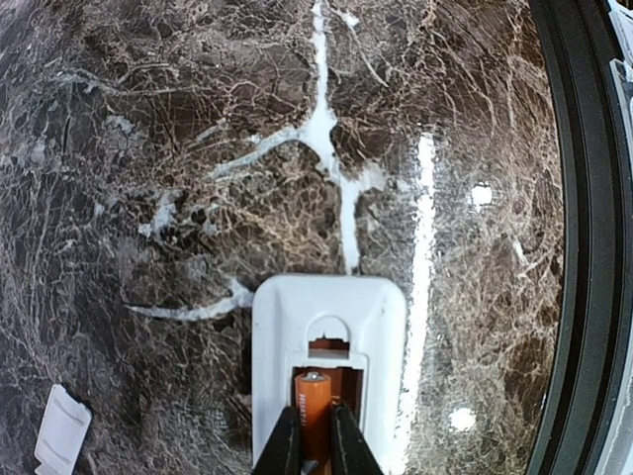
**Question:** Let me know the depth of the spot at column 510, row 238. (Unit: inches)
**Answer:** approximately 4.7 inches

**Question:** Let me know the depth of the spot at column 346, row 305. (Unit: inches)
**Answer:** approximately 3.9 inches

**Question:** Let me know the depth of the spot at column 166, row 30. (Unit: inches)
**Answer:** approximately 5.0 inches

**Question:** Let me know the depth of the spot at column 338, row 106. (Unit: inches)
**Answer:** approximately 4.9 inches

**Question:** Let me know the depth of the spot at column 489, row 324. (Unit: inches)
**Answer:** approximately 4.6 inches

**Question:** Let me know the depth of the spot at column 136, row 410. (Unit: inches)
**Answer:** approximately 4.5 inches

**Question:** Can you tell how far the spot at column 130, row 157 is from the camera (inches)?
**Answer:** approximately 4.8 inches

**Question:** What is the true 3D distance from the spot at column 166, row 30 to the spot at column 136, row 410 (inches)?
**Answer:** approximately 6.6 inches

